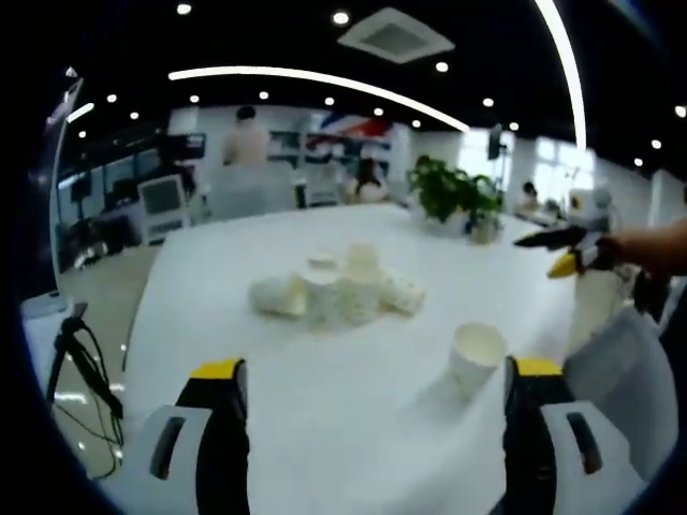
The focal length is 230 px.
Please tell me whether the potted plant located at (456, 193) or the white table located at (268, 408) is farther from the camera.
The potted plant.
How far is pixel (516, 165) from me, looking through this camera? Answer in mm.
4169 millimeters.
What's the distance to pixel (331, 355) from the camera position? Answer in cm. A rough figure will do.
30 centimeters.
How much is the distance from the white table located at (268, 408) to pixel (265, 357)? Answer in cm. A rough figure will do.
8 centimeters.
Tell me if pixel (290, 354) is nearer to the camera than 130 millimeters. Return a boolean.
False
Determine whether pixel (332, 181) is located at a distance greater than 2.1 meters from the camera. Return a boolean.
True
